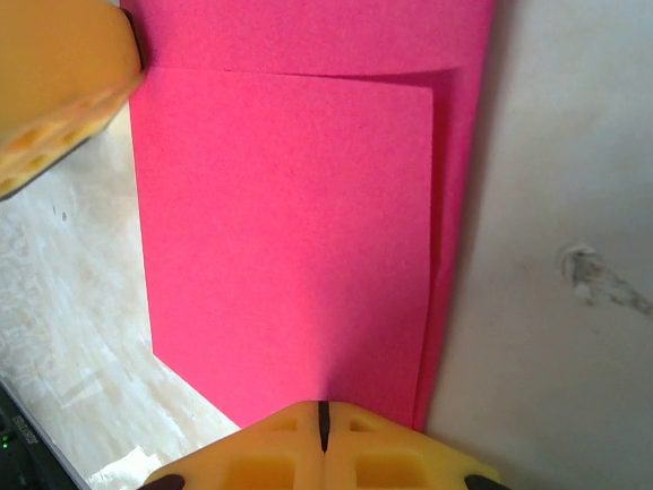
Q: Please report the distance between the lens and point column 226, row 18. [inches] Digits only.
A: 3.3
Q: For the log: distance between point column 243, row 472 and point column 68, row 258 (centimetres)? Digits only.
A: 14.8
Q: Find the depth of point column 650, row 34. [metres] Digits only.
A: 0.045
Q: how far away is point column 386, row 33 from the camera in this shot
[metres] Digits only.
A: 0.062
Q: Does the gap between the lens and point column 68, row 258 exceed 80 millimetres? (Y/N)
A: Y
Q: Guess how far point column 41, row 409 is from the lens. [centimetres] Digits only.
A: 30.0
